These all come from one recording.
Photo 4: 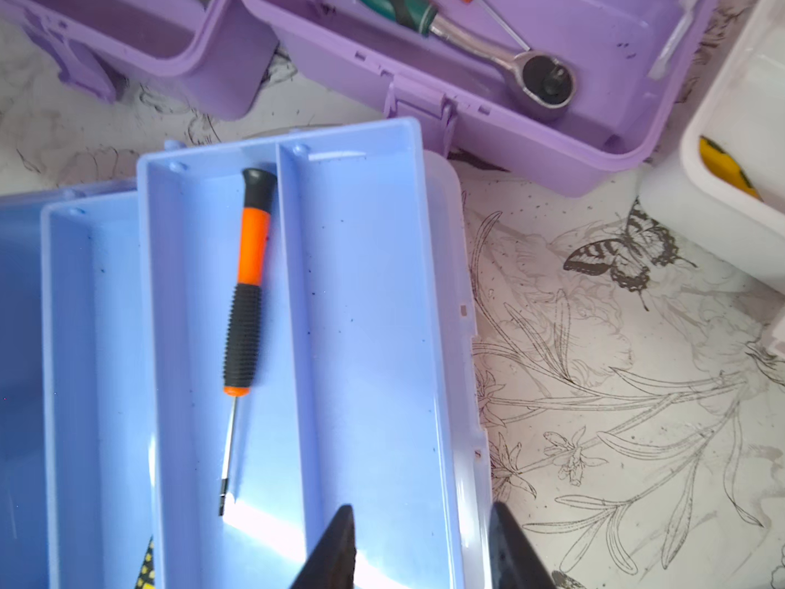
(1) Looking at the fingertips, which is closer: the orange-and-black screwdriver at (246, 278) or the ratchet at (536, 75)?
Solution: orange-and-black screwdriver
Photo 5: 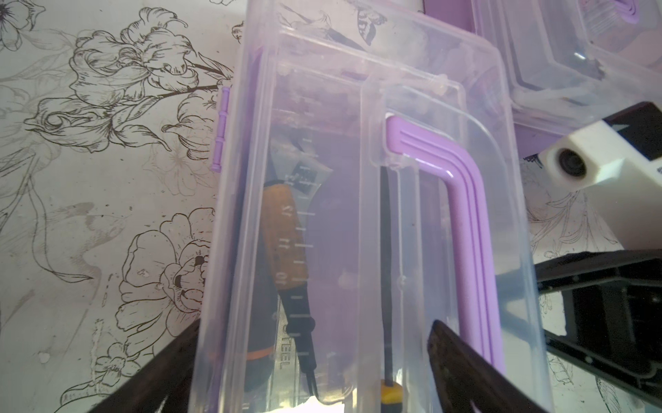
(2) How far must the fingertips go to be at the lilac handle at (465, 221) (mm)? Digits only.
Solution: 78
